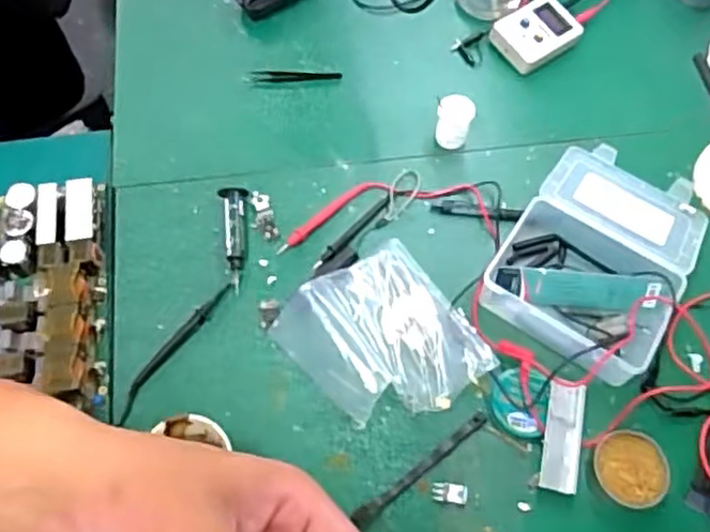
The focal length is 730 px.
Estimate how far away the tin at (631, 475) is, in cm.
64.4
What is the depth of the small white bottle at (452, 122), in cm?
81.5
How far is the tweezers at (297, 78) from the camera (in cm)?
88.8
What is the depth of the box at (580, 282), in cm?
74.0
